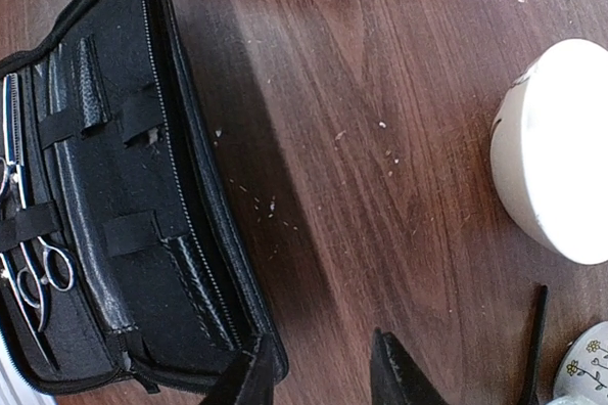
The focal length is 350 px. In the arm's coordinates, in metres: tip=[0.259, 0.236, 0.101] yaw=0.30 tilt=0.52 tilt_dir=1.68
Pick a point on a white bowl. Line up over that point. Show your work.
White bowl: pixel (564, 140)
Where the gripper would land: (304, 279)
Error right in the picture ≈ 0.116 m
Error up in the picture ≈ 0.067 m
Picture right, in the arm's axes = (cos(yaw), sin(yaw)) = (cos(0.30), sin(0.30)) = (0.955, 0.296)
Picture up, in the arm's axes = (-sin(yaw), cos(yaw)) = (-0.296, 0.955)
Move = error right · picture right + error up · picture up = 0.116 · (0.955, 0.296) + 0.067 · (-0.296, 0.955) = (0.091, 0.098) m
Goal = tip + move = (0.259, 0.236) + (0.091, 0.098) = (0.350, 0.334) m
Distance to move = √(0.091² + 0.098²) = 0.134 m
Lined up to begin with (within 0.02 m)? 0.134 ≥ 0.02, so no
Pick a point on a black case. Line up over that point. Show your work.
Black case: pixel (165, 306)
Where the gripper would land: (304, 279)
Error right in the picture ≈ -0.072 m
Error up in the picture ≈ -0.009 m
Picture right, in the arm's axes = (cos(yaw), sin(yaw)) = (cos(0.30), sin(0.30)) = (0.955, 0.296)
Picture up, in the arm's axes = (-sin(yaw), cos(yaw)) = (-0.296, 0.955)
Move = error right · picture right + error up · picture up = -0.072 · (0.955, 0.296) + (-0.009) · (-0.296, 0.955) = (-0.066, -0.030) m
Goal = tip + move = (0.259, 0.236) + (-0.066, -0.030) = (0.193, 0.206) m
Distance to move = √((-0.066)² + (-0.030)²) = 0.072 m
Lined up to begin with (within 0.02 m)? 0.072 ≥ 0.02, so no
